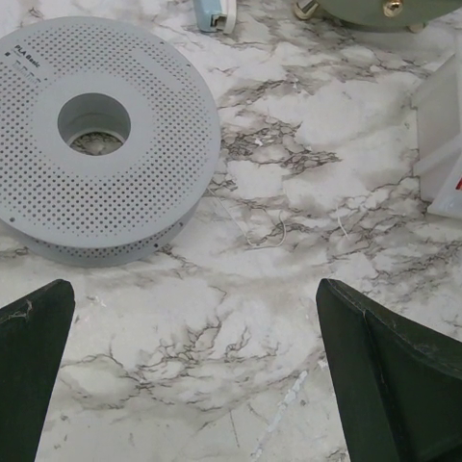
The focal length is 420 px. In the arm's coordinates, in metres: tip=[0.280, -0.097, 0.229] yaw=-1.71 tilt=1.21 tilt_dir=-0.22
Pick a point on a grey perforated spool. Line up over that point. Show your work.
Grey perforated spool: pixel (79, 76)
Spot straight below the gripper: (149, 341)
Gap right in the picture ~ -0.071 m
Gap up in the picture ~ 0.195 m
Picture right, in the arm's axes = (cos(yaw), sin(yaw)) = (cos(-1.71), sin(-1.71)) = (-0.139, -0.990)
Picture up, in the arm's axes = (-sin(yaw), cos(yaw)) = (0.990, -0.139)
Move = gap right * picture right + gap up * picture up = -0.071 * (-0.139, -0.990) + 0.195 * (0.990, -0.139) = (0.203, 0.043) m
Target = tip + move = (0.280, -0.097) + (0.203, 0.043) = (0.483, -0.054) m
Length of the move = sqrt(0.203**2 + 0.043**2) = 0.208 m
Lined up before moving (within 0.02 m)? 0.208 >= 0.02, so no
